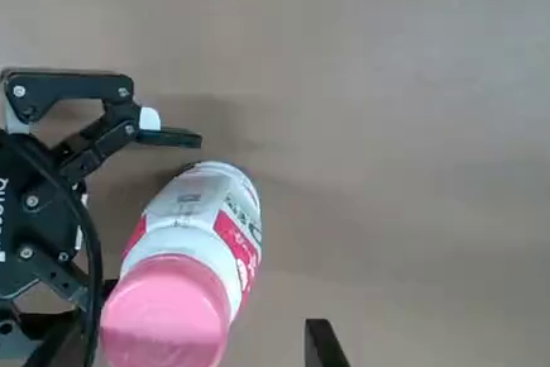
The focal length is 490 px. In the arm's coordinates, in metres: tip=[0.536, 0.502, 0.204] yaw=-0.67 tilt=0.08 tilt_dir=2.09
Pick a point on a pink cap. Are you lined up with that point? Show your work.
Pink cap: at (163, 329)
Spot straight below the gripper: (196, 332)
Offset right in the image ≈ -0.008 m
Offset up in the image ≈ 0.005 m
Image right, in the arm's axes = (cos(yaw), sin(yaw)) = (cos(-0.67), sin(-0.67)) = (0.784, -0.621)
Image up, in the arm's axes = (-sin(yaw), cos(yaw)) = (0.621, 0.784)
Move = offset right × image right + offset up × image up = -0.008 × (0.784, -0.621) + 0.005 × (0.621, 0.784) = (-0.003, 0.009) m
Target = tip + move = (0.536, 0.502) + (-0.003, 0.009) = (0.533, 0.511) m
Distance to move = √((-0.003)² + 0.009²) = 0.009 m
Lined up (within 0.02 m)? 0.009 < 0.02, so yes
